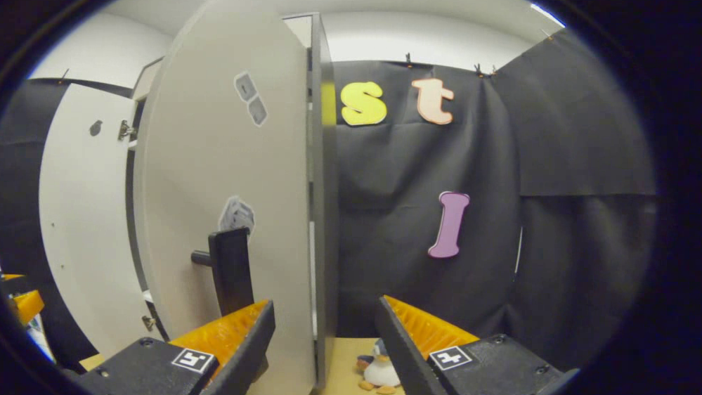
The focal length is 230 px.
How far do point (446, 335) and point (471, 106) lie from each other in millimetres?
1106

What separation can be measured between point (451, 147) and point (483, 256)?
21.57 inches

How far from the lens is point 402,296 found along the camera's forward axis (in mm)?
887

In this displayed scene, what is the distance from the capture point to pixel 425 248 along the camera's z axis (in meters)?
0.888

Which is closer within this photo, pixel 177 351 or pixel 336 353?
pixel 177 351

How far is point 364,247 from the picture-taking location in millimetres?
910

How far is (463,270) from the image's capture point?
866 millimetres

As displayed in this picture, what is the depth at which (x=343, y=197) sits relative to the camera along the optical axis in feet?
3.031

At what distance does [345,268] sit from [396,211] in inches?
13.57

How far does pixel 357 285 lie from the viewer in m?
0.903

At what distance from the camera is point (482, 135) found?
86.8cm

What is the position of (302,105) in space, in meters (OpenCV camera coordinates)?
(-0.069, -0.161, 0.316)

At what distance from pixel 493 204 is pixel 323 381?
0.956 meters

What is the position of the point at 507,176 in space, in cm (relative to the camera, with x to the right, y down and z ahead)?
(71.0, -12.0, 84.0)

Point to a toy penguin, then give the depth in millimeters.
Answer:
(378, 372), 458 millimeters

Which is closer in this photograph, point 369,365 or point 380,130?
point 369,365

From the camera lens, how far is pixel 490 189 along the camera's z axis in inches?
33.64

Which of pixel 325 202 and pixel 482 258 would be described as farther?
pixel 482 258
